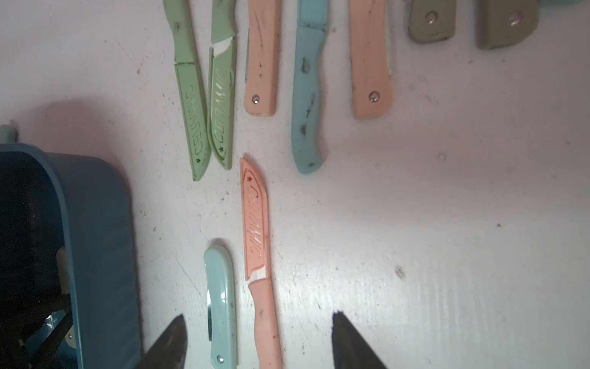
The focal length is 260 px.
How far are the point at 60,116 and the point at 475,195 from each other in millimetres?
359

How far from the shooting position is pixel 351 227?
0.597 ft

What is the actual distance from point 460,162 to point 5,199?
0.392 metres

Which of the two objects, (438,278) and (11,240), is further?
(11,240)

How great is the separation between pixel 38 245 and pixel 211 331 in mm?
223

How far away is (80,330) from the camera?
0.163 metres

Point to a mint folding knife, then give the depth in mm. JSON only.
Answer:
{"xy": [220, 303], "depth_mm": 201}

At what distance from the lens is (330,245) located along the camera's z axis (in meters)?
0.186

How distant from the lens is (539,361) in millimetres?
166

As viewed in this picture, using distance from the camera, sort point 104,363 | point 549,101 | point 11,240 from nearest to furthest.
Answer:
point 549,101 → point 104,363 → point 11,240

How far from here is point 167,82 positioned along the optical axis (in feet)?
0.672

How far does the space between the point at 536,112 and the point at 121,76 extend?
29.8 cm

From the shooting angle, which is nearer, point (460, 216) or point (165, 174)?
point (460, 216)

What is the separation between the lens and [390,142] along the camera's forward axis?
0.567ft

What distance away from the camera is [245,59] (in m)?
0.187

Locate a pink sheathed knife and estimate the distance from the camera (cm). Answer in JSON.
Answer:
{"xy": [256, 231], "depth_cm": 19.2}

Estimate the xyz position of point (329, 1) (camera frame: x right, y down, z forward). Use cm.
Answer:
(2.1, -11.1, 17.1)

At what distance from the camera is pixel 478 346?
17.2 cm

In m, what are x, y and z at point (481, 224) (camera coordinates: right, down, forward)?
(0.108, 0.022, 0.166)
